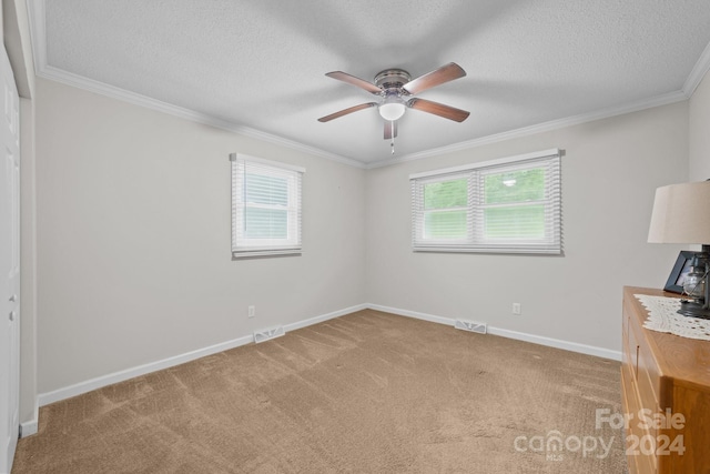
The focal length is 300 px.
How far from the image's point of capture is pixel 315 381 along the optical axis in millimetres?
2521

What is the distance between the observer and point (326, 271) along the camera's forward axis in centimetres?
438

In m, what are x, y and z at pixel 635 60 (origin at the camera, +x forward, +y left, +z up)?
(2.09, -1.98, 1.24)

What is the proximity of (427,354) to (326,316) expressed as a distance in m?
1.72

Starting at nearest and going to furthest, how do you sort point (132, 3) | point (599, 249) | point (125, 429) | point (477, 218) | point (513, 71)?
point (132, 3)
point (125, 429)
point (513, 71)
point (599, 249)
point (477, 218)

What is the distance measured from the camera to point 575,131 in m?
3.13

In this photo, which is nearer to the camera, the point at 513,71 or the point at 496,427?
the point at 496,427

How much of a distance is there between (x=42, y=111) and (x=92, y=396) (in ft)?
7.05

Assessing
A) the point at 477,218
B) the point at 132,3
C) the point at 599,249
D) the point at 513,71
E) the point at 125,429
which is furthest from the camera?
the point at 477,218

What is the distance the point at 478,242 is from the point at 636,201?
1533 millimetres

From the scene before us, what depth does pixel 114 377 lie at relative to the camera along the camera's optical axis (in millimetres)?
2459

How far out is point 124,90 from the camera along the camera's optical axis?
249 cm

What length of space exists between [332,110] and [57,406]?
3.22 m

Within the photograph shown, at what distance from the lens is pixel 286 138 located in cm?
375

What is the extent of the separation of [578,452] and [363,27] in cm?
276

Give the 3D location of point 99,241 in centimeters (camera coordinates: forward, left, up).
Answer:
(241, 208, -4)

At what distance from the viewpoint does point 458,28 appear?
177cm

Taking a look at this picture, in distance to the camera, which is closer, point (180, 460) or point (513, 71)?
point (180, 460)

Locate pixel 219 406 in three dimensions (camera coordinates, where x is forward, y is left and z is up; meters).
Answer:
(2.13, 0.98, -1.22)

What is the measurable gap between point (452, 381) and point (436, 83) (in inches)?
91.3

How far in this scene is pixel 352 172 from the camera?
4.82 metres

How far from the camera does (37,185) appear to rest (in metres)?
2.15
